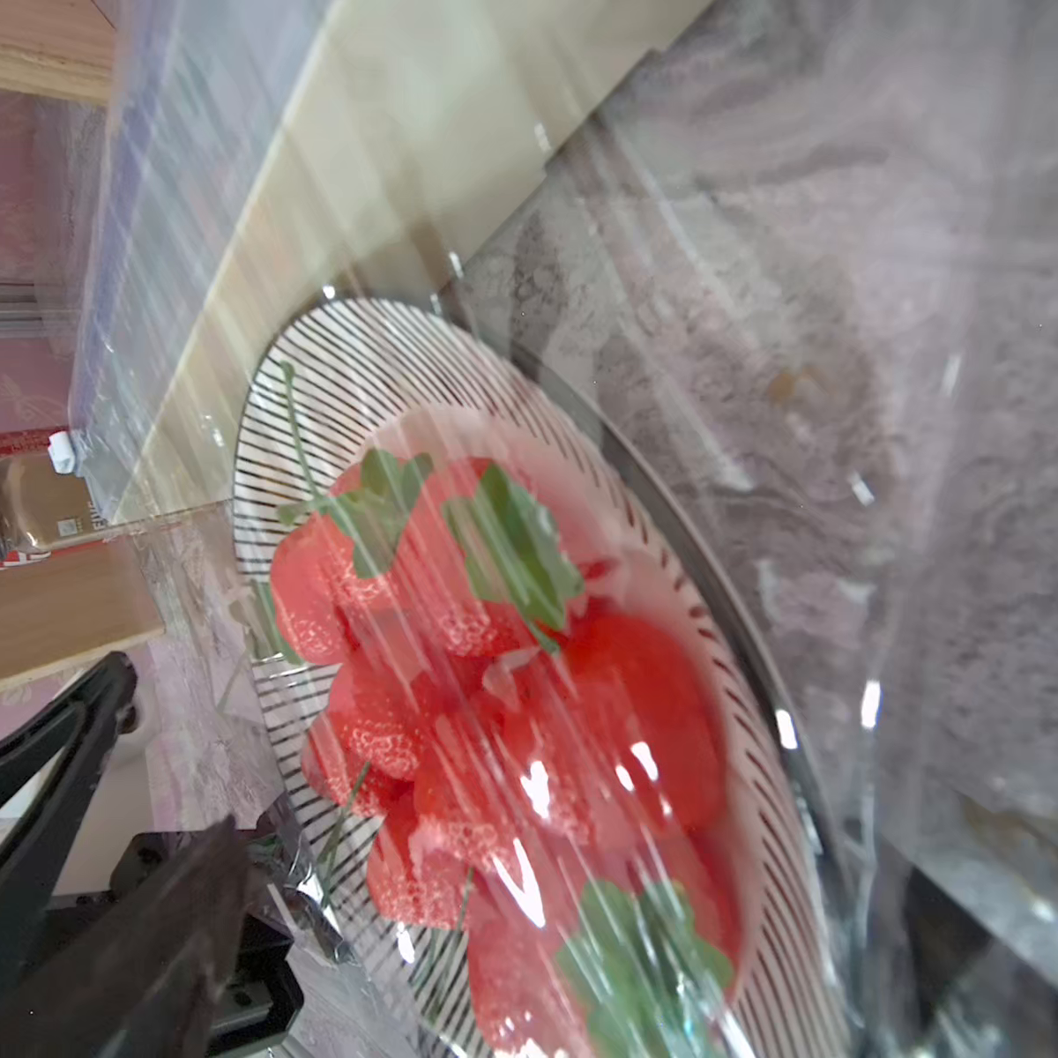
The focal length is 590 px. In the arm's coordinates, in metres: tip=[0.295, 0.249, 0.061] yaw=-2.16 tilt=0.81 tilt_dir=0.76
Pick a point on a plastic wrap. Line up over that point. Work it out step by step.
Plastic wrap: at (924, 273)
Where the gripper would land: (699, 720)
Offset right in the picture ≈ 0.028 m
Offset up in the picture ≈ 0.082 m
Picture right, in the arm's axes = (cos(yaw), sin(yaw)) = (cos(-2.16), sin(-2.16)) = (-0.556, -0.831)
Picture up, in the arm's axes = (-sin(yaw), cos(yaw)) = (0.831, -0.556)
Move = offset right × picture right + offset up × picture up = 0.028 × (-0.556, -0.831) + 0.082 × (0.831, -0.556) = (0.053, -0.069) m
New position = tip + move = (0.295, 0.249) + (0.053, -0.069) = (0.348, 0.180) m
Distance to move = √(0.053² + (-0.069)²) = 0.087 m
Lined up before moving (within 0.02 m)? 0.087 ≥ 0.02, so no
